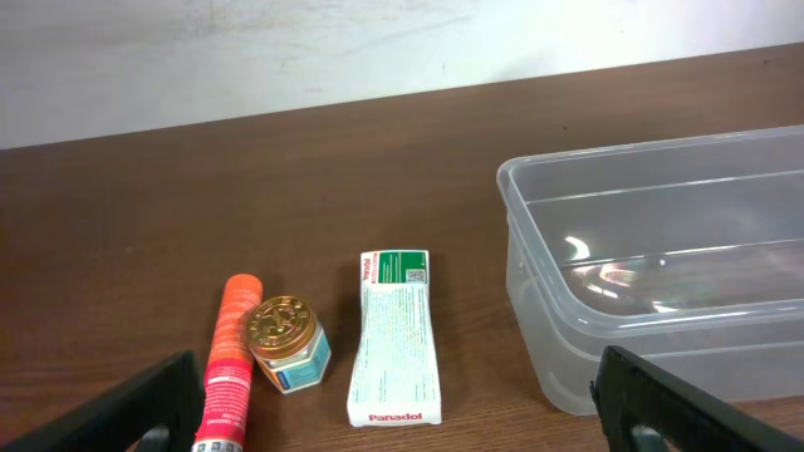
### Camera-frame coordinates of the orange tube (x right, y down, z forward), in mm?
(-102, 87, 235)

